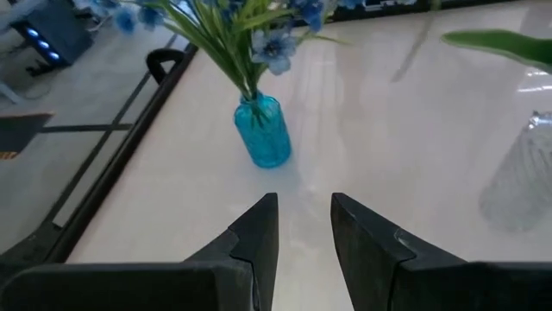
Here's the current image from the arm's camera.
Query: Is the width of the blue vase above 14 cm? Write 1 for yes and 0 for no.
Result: 0
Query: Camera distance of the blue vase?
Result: 36.4 cm.
